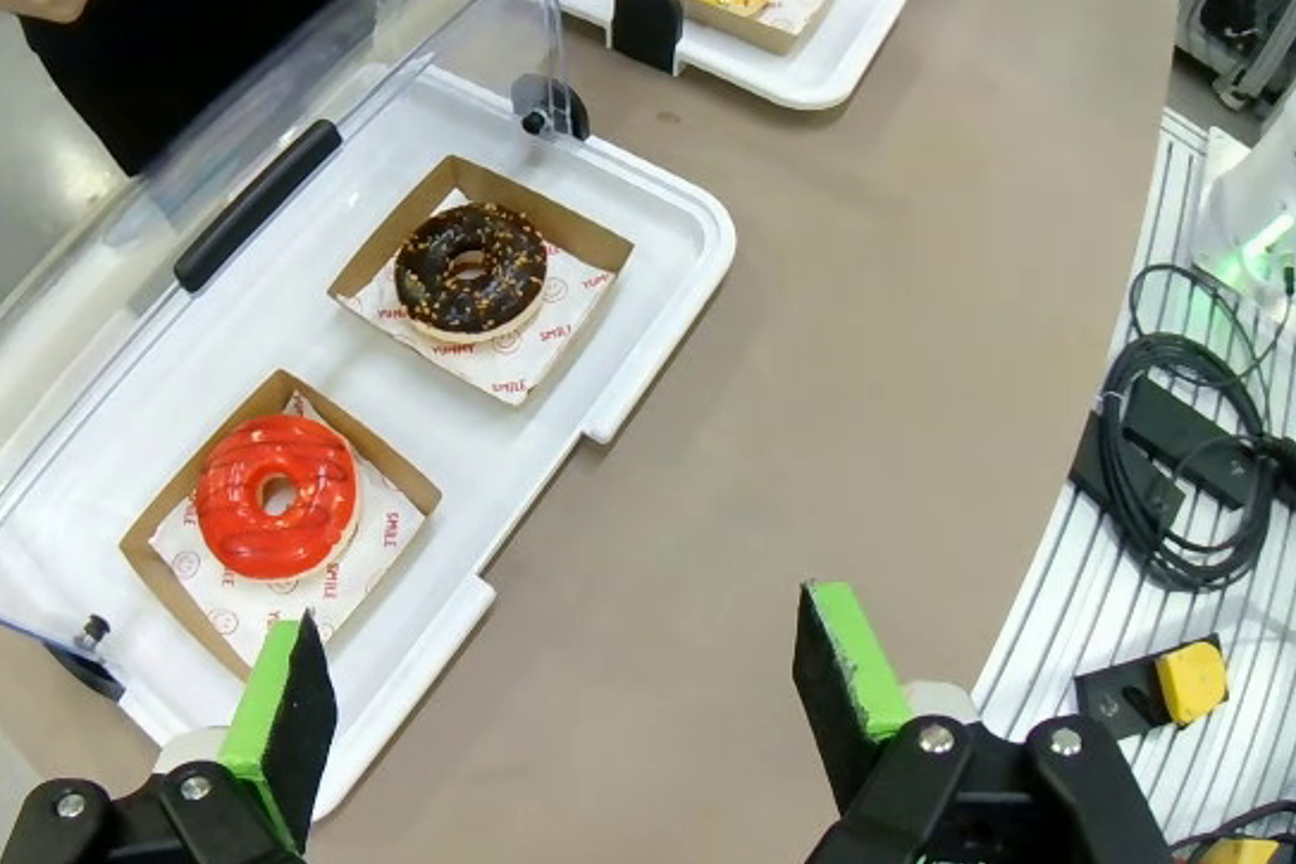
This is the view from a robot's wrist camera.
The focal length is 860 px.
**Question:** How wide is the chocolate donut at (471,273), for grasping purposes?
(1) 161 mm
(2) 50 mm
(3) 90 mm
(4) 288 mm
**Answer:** (3) 90 mm

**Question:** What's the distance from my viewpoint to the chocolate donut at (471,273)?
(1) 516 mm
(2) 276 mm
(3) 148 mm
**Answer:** (1) 516 mm

